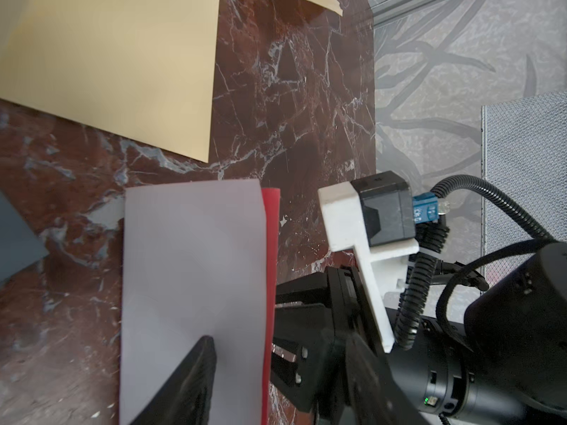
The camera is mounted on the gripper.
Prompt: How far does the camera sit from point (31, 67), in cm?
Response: 10

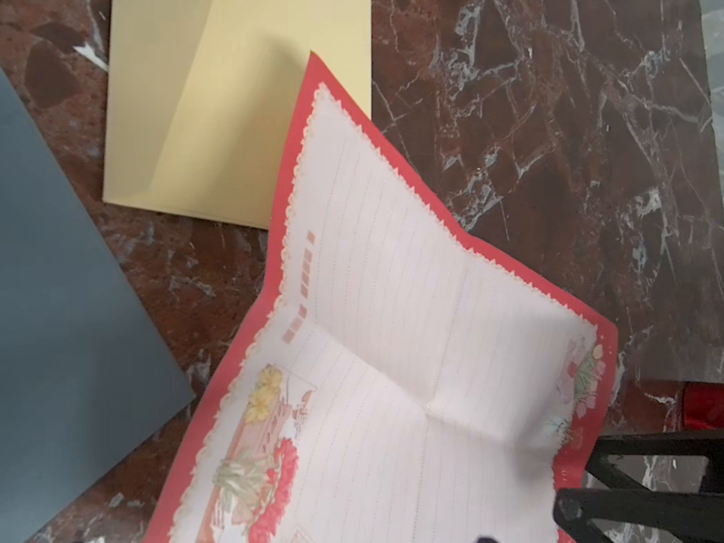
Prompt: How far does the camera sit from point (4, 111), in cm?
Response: 12

